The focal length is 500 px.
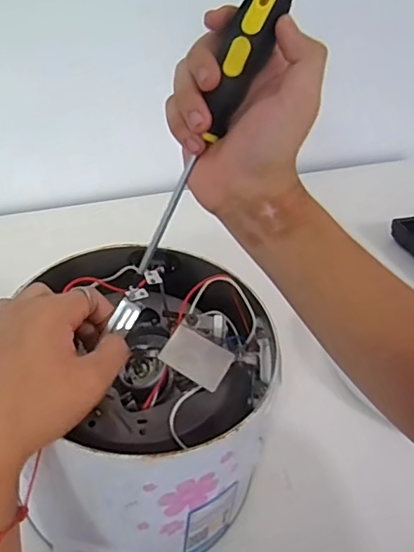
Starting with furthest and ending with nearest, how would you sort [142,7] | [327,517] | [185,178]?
[142,7]
[327,517]
[185,178]

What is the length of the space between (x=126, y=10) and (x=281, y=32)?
3.002 feet

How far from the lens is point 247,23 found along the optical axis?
0.286m

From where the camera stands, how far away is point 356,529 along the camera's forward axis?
0.463m

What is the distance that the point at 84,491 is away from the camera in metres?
0.344

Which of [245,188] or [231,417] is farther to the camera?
[231,417]

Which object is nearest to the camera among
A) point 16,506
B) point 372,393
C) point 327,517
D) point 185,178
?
point 16,506

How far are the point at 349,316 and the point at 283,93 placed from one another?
0.151m

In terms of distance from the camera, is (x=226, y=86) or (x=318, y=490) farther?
(x=318, y=490)

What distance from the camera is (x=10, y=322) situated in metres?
0.320

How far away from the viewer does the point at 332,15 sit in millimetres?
1553

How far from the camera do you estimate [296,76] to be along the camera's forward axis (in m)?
0.285

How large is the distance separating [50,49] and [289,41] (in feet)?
3.057

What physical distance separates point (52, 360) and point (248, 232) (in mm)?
146

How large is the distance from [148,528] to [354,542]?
0.182m

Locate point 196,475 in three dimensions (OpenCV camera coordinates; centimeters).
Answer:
(-0.9, 12.3, 34.8)

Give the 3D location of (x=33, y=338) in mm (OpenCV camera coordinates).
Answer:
(-108, 37, 311)

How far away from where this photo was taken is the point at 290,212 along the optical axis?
12.42 inches

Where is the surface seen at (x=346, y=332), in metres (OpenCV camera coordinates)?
(0.091, 0.034, 0.350)

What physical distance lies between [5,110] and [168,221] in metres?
0.827

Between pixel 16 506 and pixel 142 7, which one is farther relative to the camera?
pixel 142 7

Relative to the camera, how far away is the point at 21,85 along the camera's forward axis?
98.6 centimetres

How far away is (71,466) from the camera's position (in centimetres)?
33.3
